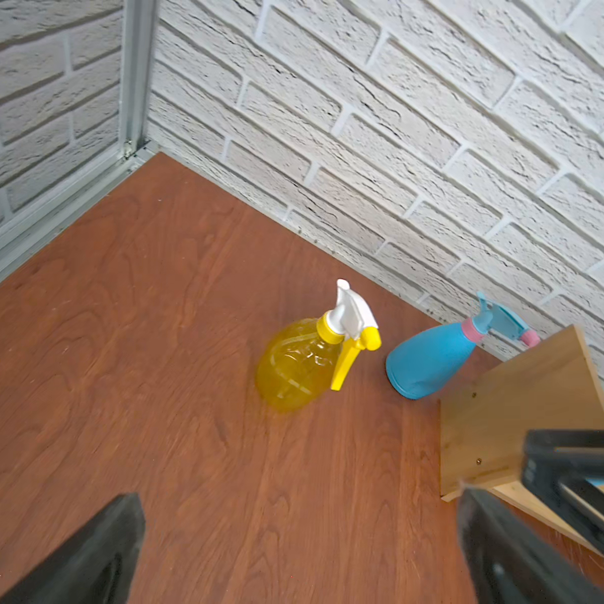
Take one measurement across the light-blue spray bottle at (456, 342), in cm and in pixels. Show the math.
True size ≈ 19.2 cm
Edges: (387, 376), (516, 314)
Size in pixels = √((516 - 387)² + (376 - 314)²) = 143 px
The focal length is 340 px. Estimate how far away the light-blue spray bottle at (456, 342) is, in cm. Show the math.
Depth = focal length × true size / size in pixels = 340 × 19.2 / 143 = 45.7 cm
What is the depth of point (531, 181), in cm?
50.8
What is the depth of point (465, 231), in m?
0.583
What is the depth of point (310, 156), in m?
0.563
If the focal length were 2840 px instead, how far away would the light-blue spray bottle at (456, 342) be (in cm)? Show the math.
Depth = focal length × true size / size in pixels = 2840 × 19.2 / 143 = 381.3 cm
